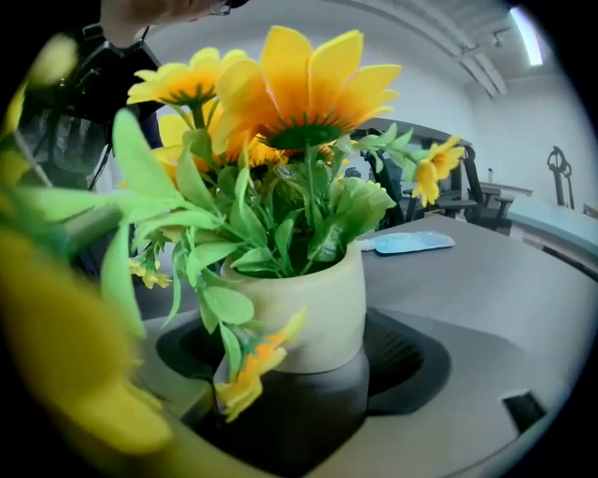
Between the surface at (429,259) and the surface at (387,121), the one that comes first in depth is the surface at (429,259).
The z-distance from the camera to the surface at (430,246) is 6.1 inches.
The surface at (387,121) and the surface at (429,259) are 61.1 inches apart.
